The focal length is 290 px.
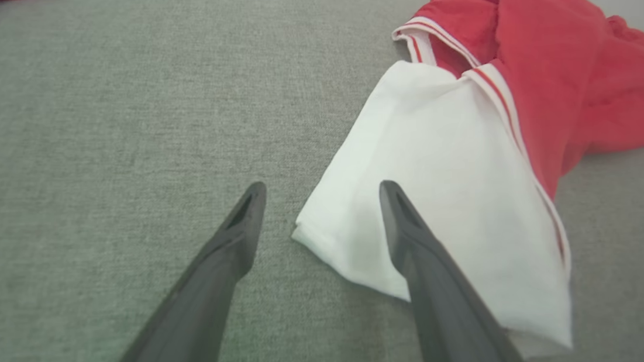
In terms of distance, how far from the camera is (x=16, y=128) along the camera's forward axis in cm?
11.7

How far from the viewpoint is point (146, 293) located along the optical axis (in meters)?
0.09

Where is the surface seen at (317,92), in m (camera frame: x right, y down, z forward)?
(-0.002, -0.051, 0.160)

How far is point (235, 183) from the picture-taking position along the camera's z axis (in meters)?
0.12

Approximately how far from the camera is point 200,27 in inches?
7.05

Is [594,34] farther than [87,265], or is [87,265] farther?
[594,34]

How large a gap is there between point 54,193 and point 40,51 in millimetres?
98

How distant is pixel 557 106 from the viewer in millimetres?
144

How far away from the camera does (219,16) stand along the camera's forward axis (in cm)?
19.2

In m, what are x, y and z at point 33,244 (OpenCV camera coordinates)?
(-0.103, 0.023, 0.095)

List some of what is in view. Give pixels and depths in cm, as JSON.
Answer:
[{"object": "white panel", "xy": [448, 193], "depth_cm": 12.7}]

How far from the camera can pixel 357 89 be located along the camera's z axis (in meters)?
0.17

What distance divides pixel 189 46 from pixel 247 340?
0.529 feet

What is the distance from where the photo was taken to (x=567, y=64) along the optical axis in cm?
15.0

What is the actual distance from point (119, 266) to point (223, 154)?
58mm

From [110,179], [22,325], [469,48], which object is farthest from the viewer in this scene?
[469,48]

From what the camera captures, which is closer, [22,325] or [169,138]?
[22,325]

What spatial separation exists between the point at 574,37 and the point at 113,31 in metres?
0.27
